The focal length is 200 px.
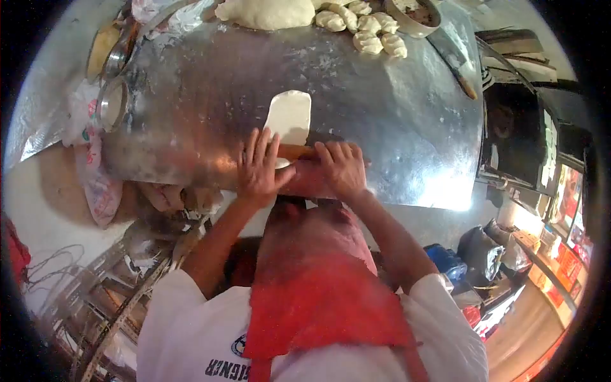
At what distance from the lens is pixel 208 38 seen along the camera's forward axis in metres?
0.360

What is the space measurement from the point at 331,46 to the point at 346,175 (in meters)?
0.325

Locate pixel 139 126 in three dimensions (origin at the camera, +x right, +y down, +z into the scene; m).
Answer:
(-0.505, -0.211, 0.429)

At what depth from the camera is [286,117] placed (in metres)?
0.428

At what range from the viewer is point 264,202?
0.411m

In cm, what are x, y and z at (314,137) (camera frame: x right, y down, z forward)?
(3.2, -13.3, 44.8)

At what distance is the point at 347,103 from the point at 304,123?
11.7cm

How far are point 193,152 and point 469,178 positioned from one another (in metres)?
0.829

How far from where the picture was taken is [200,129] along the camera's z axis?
17.13 inches

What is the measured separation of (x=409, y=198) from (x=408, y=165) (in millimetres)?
93

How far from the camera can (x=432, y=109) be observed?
40.7 cm

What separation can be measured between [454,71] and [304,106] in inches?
18.93

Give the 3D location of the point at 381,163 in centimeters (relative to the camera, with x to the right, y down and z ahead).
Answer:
(20.6, -7.7, 46.5)

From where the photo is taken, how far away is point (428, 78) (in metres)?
0.379

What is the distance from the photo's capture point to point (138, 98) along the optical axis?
0.395m

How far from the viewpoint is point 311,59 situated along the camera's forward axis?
1.276ft

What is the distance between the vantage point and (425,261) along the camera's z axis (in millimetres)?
330

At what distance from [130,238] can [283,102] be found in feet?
3.269
